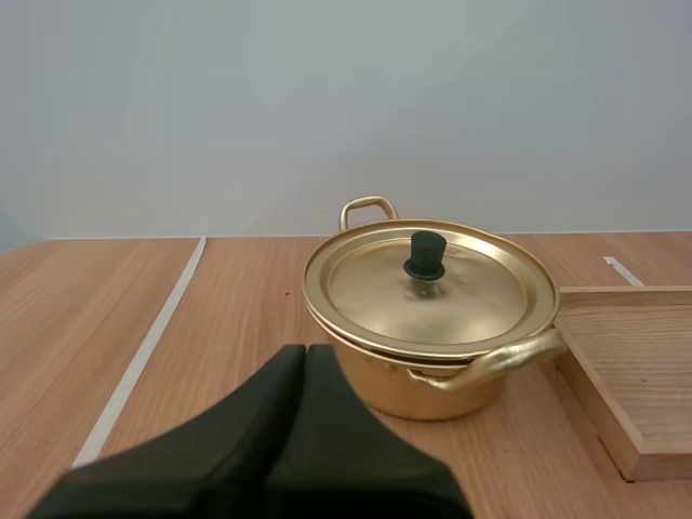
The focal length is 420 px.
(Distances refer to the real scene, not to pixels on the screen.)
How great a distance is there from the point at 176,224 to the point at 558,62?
441 millimetres

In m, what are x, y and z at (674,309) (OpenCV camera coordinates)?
(0.280, 0.049, 0.362)

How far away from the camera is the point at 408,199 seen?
0.483m

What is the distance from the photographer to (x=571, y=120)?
1.445 feet

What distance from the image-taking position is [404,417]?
273mm

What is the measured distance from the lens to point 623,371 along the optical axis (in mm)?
301

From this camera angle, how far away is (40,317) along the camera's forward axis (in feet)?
1.208

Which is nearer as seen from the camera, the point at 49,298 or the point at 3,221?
the point at 49,298

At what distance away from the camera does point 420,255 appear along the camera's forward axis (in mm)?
277

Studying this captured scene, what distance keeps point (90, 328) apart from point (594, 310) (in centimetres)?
43.3

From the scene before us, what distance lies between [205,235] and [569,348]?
39.3cm

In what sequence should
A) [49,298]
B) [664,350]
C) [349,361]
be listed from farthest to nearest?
1. [49,298]
2. [664,350]
3. [349,361]

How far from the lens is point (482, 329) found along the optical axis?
24.2cm

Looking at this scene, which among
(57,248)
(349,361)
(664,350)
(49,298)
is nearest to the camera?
(349,361)

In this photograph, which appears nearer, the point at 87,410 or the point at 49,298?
the point at 87,410

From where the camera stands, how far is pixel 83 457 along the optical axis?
0.252 metres

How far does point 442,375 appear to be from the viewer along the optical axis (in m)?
0.226

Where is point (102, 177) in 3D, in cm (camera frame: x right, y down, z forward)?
(-27.2, -8.3, 45.8)

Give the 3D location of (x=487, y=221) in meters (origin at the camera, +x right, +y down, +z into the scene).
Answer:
(0.161, -0.038, 0.500)

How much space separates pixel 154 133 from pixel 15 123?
0.137 meters

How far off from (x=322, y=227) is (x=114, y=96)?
25.1 centimetres

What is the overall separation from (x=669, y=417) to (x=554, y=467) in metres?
0.089

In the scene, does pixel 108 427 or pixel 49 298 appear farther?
pixel 49 298
